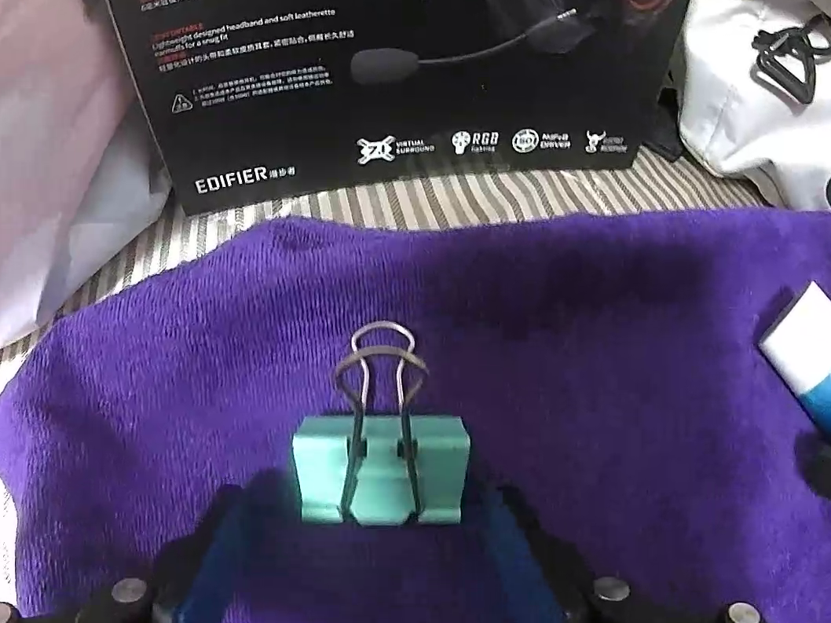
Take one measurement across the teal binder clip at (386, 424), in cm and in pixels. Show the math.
Physical span ≈ 3.9 cm
Endpoints: (302, 424), (463, 424)
Span in the image = 463 - 302 = 161 px
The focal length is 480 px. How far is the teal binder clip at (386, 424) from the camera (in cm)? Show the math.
Distance from the camera = focal length × physical span / span in the image = 480 × 3.9 / 161 = 11.6 cm
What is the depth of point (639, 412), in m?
0.134
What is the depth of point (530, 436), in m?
0.131
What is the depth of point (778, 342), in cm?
12.6
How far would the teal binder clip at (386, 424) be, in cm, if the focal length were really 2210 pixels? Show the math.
Distance from the camera = focal length × physical span / span in the image = 2210 × 3.9 / 161 = 53.5 cm
